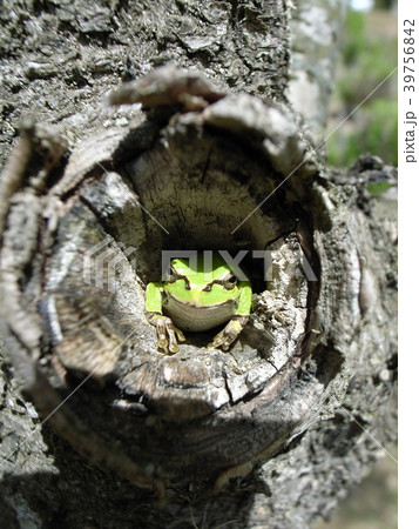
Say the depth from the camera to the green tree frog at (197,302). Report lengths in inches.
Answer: 4.3
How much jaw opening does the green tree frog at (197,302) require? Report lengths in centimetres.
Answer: 2.3
